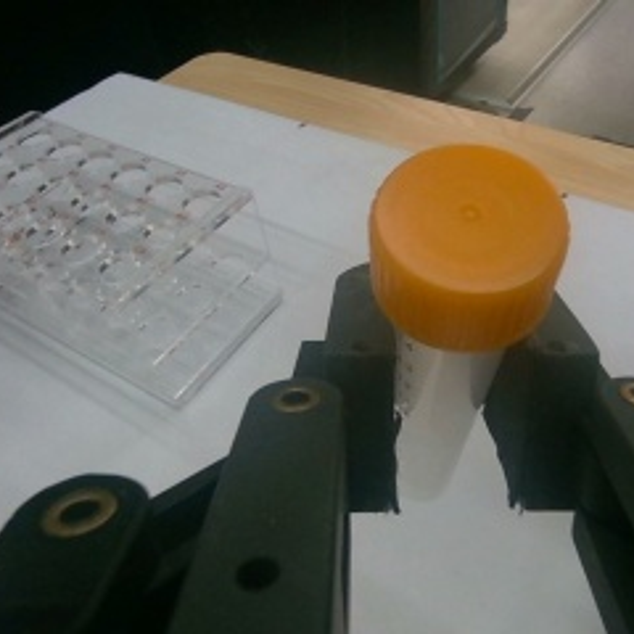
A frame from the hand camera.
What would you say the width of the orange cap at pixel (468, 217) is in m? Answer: 0.020 m
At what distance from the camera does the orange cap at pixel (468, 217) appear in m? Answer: 0.060 m
